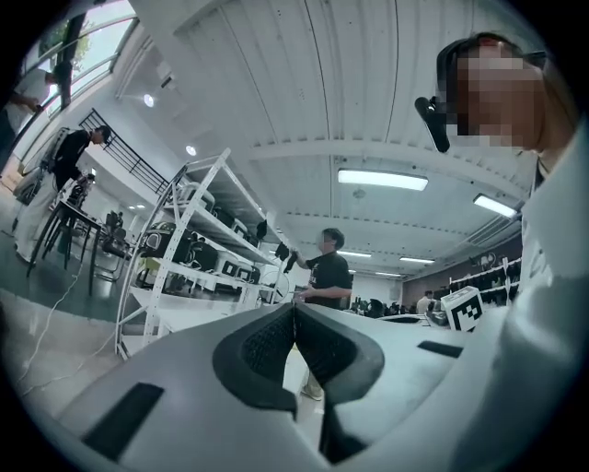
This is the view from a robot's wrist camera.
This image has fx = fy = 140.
Estimate how far from the lens the spot at <279, 255> is.
2.34 meters
Checking: how far is the spot at <218, 162> from the spot at <256, 154>?
1.13 meters
Say which is nearer to the lens: the spot at <341, 197> or the spot at <218, 162>.
The spot at <218, 162>
Give me the depth of the spot at <169, 300>.
1.03 meters
How far does the camera sit from the spot at <256, 154>?
1.86 meters
I'd like to know the distance between the spot at <301, 230> and the spot at <341, 197>.
1.93 meters
